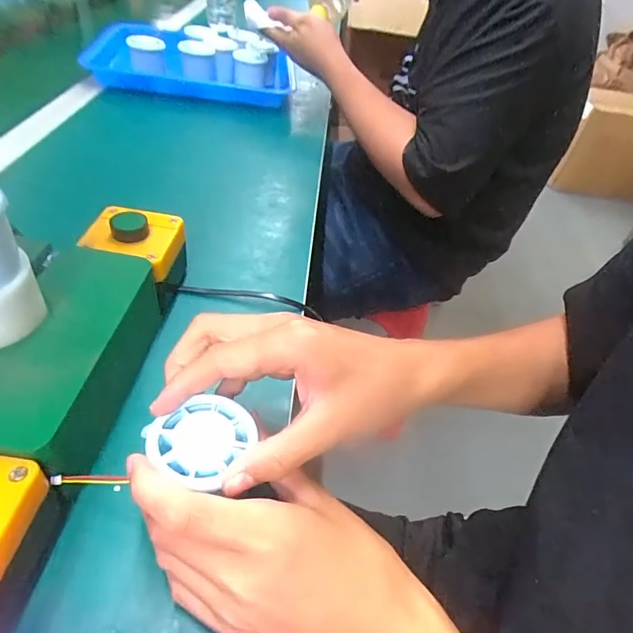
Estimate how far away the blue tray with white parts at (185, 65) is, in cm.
77.8
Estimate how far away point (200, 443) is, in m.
0.234
